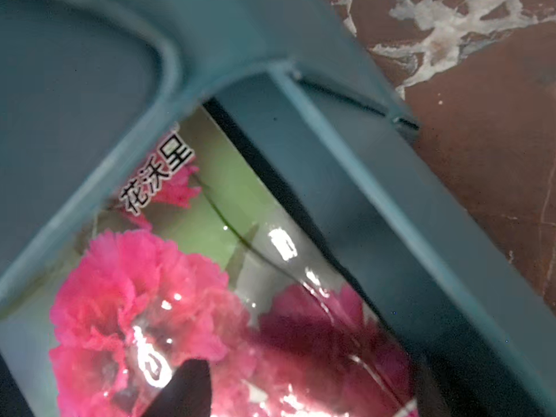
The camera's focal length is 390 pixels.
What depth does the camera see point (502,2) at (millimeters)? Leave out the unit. 143
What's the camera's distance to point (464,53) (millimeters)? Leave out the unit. 153
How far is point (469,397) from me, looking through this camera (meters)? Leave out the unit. 0.080
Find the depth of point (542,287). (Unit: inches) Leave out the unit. 6.0
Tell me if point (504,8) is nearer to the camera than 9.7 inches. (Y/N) Y
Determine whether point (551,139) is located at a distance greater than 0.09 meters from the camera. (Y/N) Y
